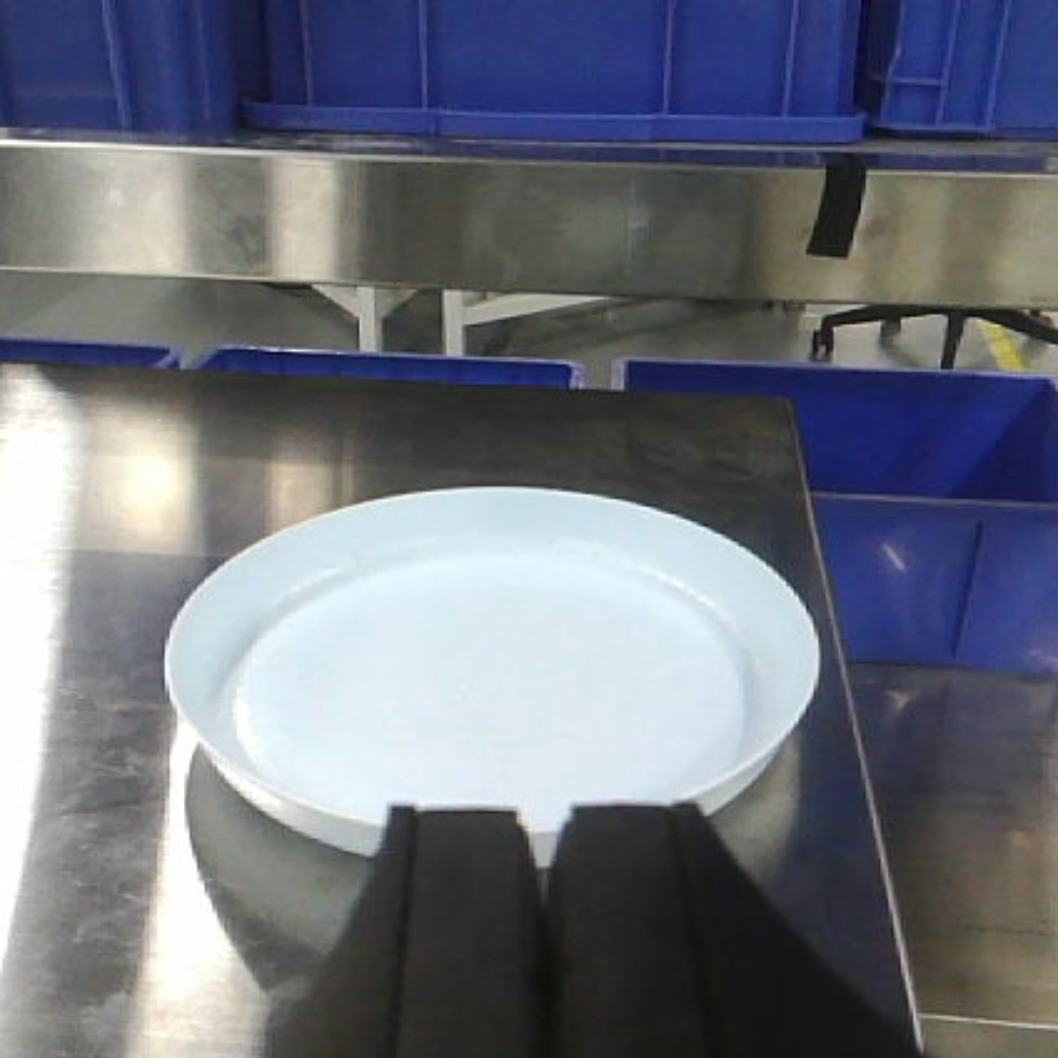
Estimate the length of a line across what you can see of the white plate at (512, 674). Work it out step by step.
Real span ≈ 17.9 cm
Endpoints: (165, 674), (817, 674)
Span in the image = 817 − 165 = 652 px
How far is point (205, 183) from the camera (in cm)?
56.4
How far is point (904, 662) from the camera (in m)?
1.127
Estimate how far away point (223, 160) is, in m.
0.558
